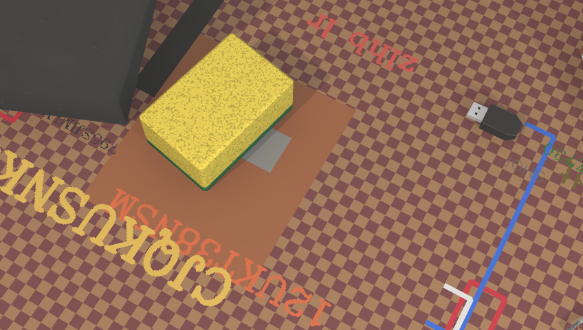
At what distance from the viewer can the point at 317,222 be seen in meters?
0.597

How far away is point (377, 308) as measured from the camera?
572 mm

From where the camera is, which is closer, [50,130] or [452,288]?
[452,288]

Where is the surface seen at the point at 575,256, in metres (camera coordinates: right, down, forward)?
(0.199, 0.064, 0.589)

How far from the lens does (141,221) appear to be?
59.6 centimetres

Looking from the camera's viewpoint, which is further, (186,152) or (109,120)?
(109,120)

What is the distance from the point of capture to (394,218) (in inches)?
23.60

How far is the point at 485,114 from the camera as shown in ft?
2.056

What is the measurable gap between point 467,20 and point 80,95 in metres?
0.306

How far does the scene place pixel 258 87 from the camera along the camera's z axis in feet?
1.954

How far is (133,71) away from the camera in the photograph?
2.064ft

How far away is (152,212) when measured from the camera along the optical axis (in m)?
0.599

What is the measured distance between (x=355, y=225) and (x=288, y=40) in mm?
161

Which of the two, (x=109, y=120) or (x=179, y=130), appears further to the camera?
(x=109, y=120)

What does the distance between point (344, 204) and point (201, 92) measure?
12.9 cm

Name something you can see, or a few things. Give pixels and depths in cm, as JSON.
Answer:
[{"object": "plug", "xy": [496, 121], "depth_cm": 62.1}, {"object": "sponge", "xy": [218, 111], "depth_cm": 58.7}]

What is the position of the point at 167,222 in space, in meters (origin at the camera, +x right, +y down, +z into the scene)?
(-0.088, 0.041, 0.596)

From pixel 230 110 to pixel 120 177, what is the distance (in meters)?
0.097
